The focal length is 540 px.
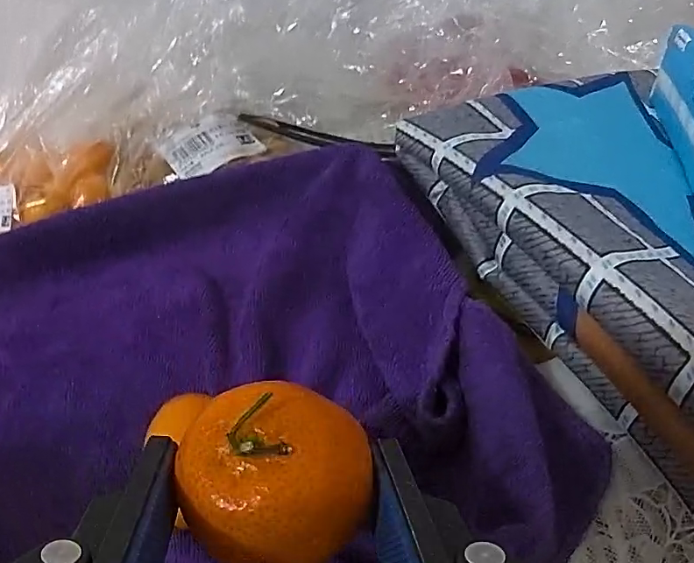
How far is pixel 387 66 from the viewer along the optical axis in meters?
0.327

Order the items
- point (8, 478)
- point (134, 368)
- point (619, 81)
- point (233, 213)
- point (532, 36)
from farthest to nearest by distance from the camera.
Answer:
point (532, 36) > point (619, 81) > point (233, 213) > point (134, 368) > point (8, 478)

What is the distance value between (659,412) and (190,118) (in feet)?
0.925

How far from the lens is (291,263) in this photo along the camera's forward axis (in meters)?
0.225

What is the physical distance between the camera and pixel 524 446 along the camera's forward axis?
12.9 cm

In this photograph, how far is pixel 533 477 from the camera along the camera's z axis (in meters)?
0.122

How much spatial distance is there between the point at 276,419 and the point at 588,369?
12.2 centimetres

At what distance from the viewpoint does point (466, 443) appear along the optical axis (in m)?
0.149

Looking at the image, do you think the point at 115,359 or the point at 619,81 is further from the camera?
the point at 619,81

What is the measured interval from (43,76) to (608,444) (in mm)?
408

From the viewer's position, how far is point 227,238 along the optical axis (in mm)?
259

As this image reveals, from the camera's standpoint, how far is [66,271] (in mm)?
258

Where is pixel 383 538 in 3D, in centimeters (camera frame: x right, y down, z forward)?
(0.8, 5.0, 9.7)

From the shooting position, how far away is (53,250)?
254 millimetres

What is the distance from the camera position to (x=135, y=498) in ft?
0.283

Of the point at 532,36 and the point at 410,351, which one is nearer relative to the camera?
the point at 410,351

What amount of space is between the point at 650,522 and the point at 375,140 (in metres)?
0.220

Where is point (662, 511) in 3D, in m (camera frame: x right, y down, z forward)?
(0.102, 0.069, 0.139)

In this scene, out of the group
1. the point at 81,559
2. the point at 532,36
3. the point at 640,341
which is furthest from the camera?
the point at 532,36

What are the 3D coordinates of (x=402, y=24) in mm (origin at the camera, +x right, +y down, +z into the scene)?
(42, -173, 334)

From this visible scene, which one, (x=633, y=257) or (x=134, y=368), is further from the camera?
(x=134, y=368)

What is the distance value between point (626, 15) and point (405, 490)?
0.407 m

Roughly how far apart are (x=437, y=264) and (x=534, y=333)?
1.98 inches
